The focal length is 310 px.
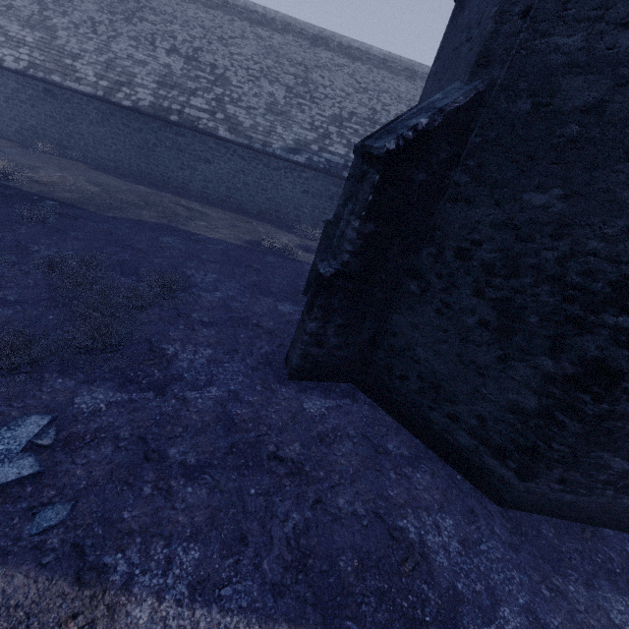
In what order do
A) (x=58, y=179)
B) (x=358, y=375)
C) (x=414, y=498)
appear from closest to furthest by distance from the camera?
(x=414, y=498), (x=358, y=375), (x=58, y=179)

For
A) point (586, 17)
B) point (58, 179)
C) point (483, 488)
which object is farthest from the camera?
point (58, 179)

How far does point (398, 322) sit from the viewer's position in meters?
5.40

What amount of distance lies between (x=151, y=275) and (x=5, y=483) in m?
4.74

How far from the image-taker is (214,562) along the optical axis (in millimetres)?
3230

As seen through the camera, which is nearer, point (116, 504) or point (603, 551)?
point (116, 504)

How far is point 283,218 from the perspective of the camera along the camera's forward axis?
51.2 feet

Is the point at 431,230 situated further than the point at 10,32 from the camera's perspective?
No

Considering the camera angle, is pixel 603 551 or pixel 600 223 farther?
pixel 603 551

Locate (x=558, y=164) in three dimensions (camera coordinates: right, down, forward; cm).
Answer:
(283, -174, 364)

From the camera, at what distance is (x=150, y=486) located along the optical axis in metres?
3.67

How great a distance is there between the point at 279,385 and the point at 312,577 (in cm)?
286

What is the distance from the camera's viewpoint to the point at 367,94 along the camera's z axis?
53.5ft

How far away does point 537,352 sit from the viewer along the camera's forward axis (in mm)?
4117

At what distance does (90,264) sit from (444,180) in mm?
7091

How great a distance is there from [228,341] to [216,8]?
774 inches

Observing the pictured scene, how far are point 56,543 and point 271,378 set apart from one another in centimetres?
341

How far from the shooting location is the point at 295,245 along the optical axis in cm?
1310

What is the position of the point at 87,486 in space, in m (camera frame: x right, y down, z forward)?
(-2.51, 1.91, 3.48)

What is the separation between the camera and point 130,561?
120 inches

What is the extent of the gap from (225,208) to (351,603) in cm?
1477

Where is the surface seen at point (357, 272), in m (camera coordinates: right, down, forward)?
(0.68, -0.67, 5.01)

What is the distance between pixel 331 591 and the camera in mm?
3307
